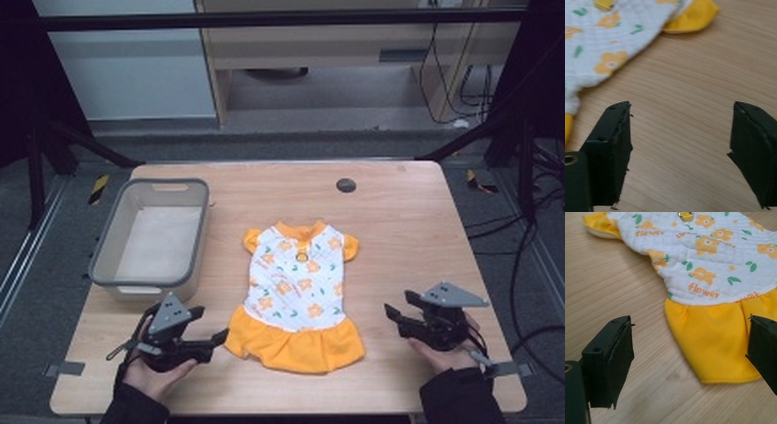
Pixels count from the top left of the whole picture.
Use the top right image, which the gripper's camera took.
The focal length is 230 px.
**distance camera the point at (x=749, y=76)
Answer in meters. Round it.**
0.20 m.

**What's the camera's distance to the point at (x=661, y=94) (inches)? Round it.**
7 in.

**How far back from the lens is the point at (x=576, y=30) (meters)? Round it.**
0.23 m.

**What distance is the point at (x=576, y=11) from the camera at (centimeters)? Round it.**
25 cm.

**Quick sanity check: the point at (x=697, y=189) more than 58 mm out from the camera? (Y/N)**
Y.

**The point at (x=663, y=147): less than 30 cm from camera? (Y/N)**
Y.

